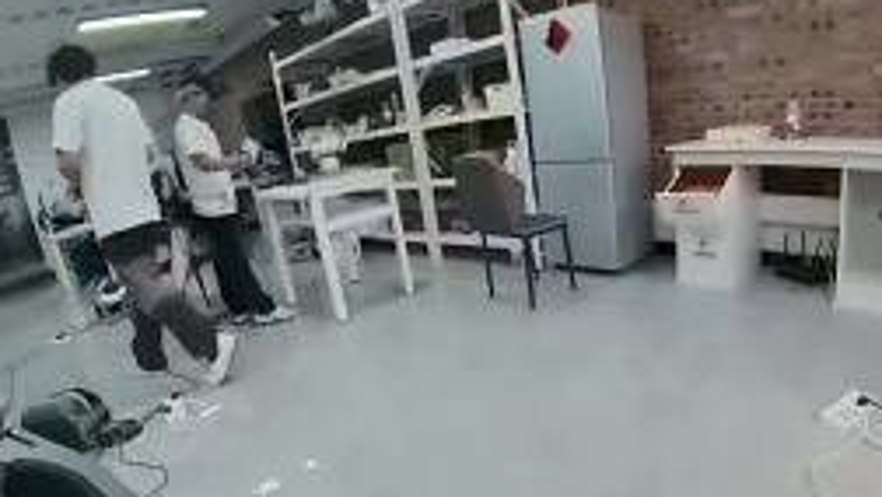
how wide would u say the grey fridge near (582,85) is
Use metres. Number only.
0.705
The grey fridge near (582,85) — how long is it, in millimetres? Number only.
1467
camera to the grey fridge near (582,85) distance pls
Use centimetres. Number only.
266.1
